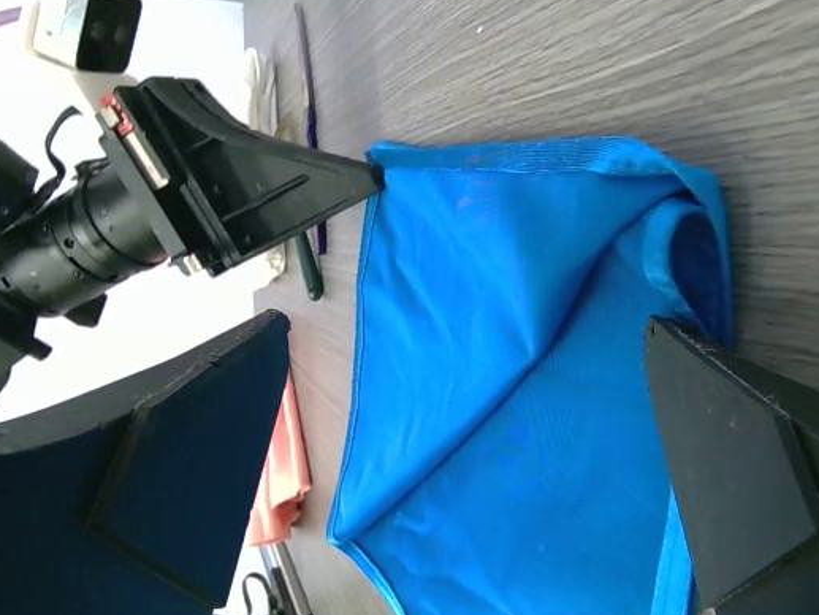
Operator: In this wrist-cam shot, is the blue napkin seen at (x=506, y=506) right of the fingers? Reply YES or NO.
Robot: YES
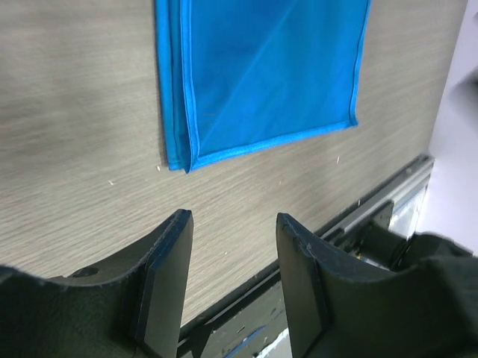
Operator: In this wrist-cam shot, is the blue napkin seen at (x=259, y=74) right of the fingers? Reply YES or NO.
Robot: YES
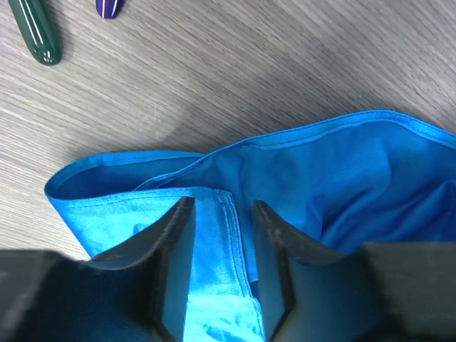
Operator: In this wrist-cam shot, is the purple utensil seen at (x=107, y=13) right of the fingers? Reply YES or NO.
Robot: NO
